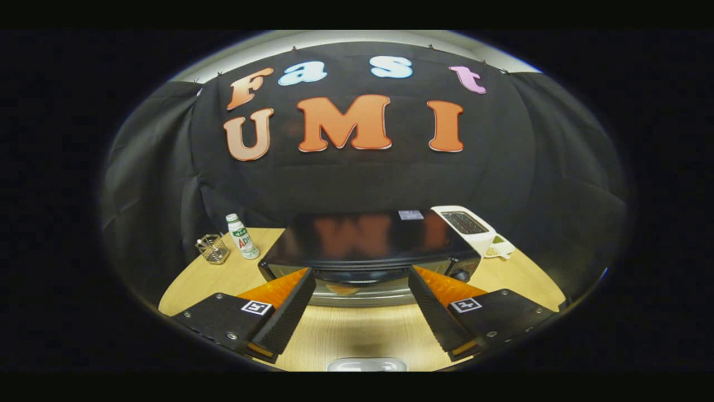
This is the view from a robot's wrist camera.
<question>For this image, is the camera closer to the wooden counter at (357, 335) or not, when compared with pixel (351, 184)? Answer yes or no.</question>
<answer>Yes</answer>
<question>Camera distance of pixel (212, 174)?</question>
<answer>Approximately 88.2 centimeters</answer>
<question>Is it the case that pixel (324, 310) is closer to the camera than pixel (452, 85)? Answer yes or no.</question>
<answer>Yes</answer>
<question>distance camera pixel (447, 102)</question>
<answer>Approximately 71.3 centimeters</answer>
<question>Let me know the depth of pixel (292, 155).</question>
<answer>Approximately 85.0 centimeters</answer>
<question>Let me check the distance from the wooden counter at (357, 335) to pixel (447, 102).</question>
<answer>Approximately 111.0 centimeters</answer>
